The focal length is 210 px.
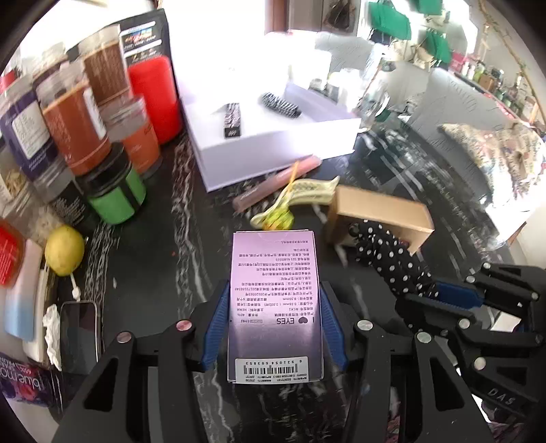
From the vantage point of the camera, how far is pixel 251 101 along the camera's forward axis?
0.36m

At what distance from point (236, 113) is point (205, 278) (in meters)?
0.28

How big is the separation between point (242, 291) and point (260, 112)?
1.171 ft

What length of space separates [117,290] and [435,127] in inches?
31.28

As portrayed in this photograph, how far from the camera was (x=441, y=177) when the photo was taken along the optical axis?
0.909 feet

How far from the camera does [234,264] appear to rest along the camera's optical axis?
0.12m

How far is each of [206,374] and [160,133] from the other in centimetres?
33.5

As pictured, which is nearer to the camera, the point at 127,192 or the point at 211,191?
the point at 127,192

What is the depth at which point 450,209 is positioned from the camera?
231 mm

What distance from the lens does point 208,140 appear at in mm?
295

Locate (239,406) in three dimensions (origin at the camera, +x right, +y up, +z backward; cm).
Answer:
(-2.4, -13.0, -11.4)

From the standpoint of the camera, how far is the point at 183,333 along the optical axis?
0.229 feet

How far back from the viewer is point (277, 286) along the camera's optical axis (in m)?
0.11

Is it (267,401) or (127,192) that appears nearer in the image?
(267,401)

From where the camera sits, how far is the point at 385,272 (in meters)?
0.11

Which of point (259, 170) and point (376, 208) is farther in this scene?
point (259, 170)

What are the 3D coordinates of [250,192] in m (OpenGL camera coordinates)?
(-0.022, 0.040, -0.216)

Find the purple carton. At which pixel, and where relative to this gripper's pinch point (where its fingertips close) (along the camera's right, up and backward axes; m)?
[275, 303], offset (0.002, -0.004, 0.024)
